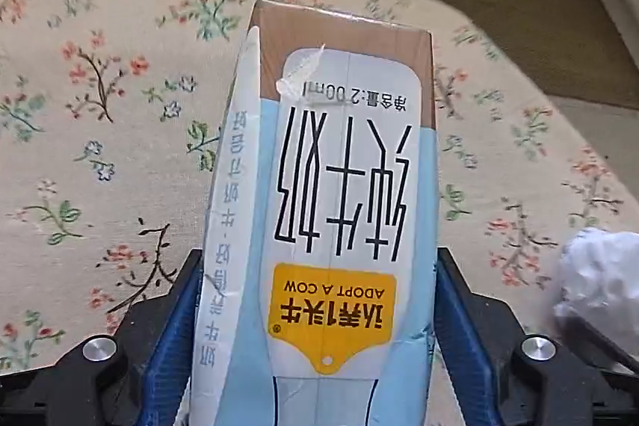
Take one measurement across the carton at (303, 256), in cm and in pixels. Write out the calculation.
Real size ≈ 4.9 cm
Opposite edges: (204, 246), (434, 271)
Size in pixels = √((434 - 204)² + (271 - 246)²) = 231 px
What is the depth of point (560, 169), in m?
0.283
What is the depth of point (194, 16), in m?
0.260
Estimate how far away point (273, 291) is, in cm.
8.8
